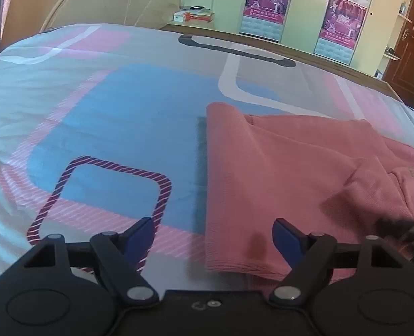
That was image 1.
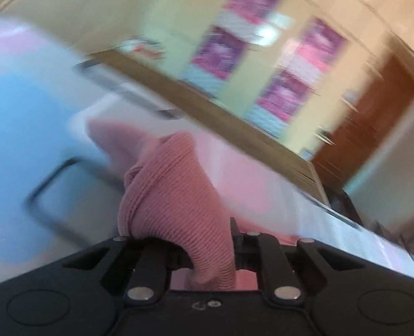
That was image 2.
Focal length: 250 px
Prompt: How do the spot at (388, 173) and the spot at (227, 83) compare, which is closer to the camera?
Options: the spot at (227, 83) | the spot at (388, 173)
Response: the spot at (227, 83)

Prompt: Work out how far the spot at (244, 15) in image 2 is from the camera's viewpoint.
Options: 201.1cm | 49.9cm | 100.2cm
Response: 201.1cm

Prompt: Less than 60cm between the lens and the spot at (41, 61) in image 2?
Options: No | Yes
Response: Yes

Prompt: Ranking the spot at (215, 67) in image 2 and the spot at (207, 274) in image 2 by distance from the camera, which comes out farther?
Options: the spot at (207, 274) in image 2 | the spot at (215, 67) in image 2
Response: the spot at (215, 67) in image 2

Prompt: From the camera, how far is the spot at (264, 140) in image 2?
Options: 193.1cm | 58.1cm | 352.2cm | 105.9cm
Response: 193.1cm

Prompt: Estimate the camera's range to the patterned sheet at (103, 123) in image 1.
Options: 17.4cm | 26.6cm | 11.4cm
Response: 26.6cm

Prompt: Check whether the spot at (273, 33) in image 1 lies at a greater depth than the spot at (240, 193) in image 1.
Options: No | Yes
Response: Yes

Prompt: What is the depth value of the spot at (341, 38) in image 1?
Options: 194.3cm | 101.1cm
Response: 194.3cm

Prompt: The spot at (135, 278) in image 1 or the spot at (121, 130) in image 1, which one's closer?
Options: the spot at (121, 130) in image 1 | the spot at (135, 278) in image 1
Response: the spot at (135, 278) in image 1

